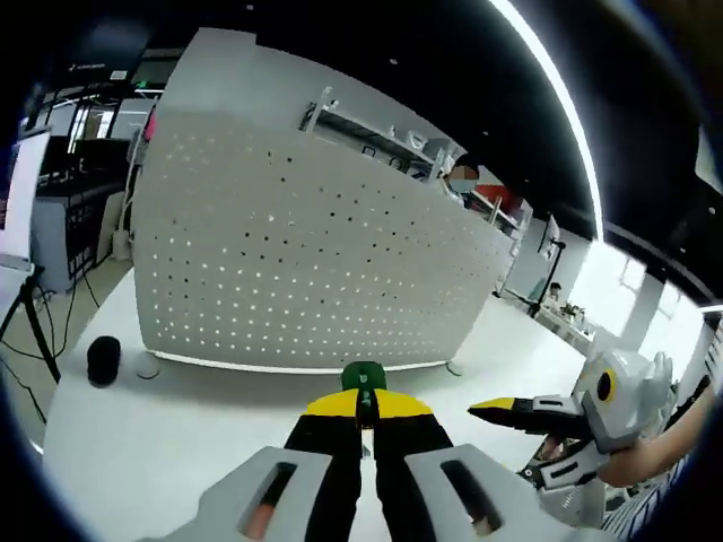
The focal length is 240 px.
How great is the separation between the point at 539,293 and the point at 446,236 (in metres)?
1.97

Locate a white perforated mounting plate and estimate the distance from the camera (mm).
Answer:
(305, 260), 321 mm

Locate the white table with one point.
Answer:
(170, 440)

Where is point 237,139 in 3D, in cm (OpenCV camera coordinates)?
(-14.7, -16.3, 21.7)

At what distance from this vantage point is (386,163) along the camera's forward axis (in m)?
2.88

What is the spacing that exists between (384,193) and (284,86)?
272.9 cm

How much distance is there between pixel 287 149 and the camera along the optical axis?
0.25 metres

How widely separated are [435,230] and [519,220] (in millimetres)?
4674

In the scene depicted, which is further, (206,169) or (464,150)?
(464,150)

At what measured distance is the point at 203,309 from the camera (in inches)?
11.22

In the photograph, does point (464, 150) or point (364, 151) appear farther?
point (464, 150)

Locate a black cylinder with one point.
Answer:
(104, 360)

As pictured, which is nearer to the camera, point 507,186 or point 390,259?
point 390,259

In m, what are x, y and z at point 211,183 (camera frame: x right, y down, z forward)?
(-0.180, -0.113, 0.227)

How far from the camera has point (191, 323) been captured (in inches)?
11.16

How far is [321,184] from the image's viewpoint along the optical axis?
28.5cm

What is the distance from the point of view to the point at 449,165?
8.397ft

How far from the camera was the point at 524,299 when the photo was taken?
1762 millimetres

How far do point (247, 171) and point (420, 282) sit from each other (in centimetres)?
33.5

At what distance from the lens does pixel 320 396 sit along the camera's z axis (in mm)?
366
